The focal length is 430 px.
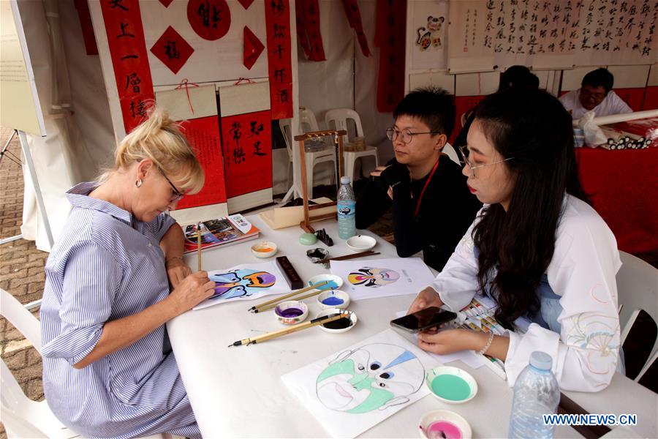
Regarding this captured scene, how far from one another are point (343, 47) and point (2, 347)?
4200 millimetres

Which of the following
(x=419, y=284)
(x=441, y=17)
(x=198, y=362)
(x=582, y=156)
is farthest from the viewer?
(x=441, y=17)

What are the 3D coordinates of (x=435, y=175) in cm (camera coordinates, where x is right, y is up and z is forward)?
(50, 21, 201)

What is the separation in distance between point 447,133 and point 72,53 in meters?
3.10

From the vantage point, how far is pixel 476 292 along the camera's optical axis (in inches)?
56.5

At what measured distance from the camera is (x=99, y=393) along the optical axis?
1244mm

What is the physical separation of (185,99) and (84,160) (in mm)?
1125

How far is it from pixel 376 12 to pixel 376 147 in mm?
1528

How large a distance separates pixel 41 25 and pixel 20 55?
109 centimetres

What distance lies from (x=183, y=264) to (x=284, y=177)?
3353 millimetres

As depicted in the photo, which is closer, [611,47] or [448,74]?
[448,74]

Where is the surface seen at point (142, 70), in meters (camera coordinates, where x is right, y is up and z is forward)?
(-1.31, 1.05, 3.05)

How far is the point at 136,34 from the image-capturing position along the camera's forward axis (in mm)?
2969

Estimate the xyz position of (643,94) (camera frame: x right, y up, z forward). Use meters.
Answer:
(4.17, 1.67, 5.73)

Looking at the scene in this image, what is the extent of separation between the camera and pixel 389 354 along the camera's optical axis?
113cm

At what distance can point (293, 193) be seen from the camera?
13.7 ft

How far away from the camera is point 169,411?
132 centimetres

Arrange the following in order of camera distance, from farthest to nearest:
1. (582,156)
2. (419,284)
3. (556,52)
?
(556,52) → (582,156) → (419,284)

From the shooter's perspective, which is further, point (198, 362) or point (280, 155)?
point (280, 155)

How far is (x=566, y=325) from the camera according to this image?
40.8 inches

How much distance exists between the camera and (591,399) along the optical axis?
99cm

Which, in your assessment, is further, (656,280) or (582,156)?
(582,156)

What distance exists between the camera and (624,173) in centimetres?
320
